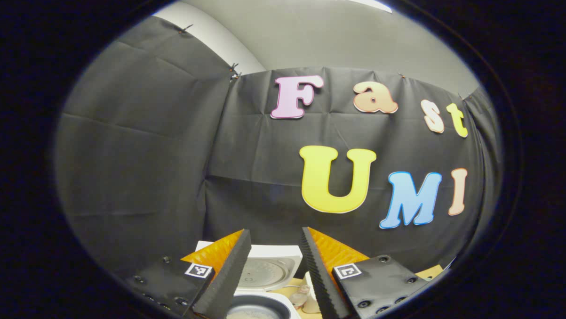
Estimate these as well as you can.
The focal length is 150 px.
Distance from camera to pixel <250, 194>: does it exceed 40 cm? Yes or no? yes
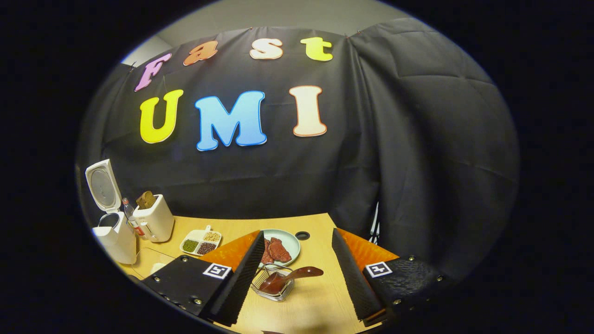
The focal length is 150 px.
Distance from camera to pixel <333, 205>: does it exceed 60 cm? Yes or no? yes
